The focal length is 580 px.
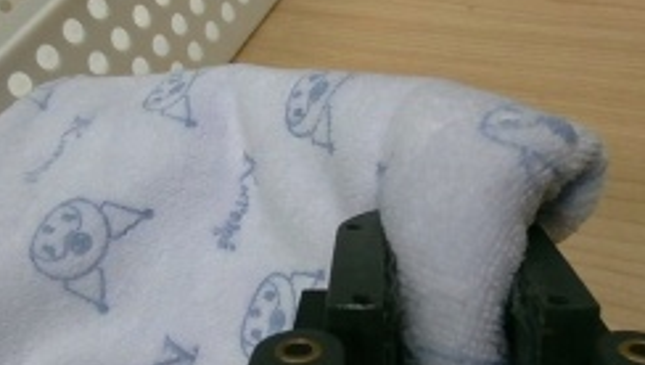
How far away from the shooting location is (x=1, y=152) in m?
0.178

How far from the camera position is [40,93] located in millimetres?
191

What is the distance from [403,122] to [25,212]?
0.338ft

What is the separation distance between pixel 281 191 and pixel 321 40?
7.32 inches

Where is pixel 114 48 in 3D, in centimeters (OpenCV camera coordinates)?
(-8.3, -5.4, 24.7)

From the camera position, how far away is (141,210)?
14.1 centimetres

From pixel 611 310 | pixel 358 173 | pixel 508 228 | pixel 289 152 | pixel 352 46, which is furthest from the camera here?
pixel 352 46

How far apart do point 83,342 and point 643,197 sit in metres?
0.166

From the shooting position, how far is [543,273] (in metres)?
0.078

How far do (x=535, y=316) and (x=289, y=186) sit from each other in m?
0.064

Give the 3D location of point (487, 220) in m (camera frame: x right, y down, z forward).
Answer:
(0.024, 0.006, 0.082)

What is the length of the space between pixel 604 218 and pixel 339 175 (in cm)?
11.0

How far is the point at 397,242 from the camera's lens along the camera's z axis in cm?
8.9

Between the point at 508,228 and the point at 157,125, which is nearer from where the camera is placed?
the point at 508,228

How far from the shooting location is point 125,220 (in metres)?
0.139

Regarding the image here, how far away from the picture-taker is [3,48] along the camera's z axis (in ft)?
0.688

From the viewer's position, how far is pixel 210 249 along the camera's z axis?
13.0 centimetres

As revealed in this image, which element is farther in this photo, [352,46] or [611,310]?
[352,46]

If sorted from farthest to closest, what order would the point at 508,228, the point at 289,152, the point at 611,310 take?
the point at 611,310 → the point at 289,152 → the point at 508,228

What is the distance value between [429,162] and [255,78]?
0.077m

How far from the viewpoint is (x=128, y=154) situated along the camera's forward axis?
15.5 cm

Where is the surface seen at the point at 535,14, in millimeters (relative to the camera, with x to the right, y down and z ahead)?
(95, -75, 254)

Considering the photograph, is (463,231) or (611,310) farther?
(611,310)
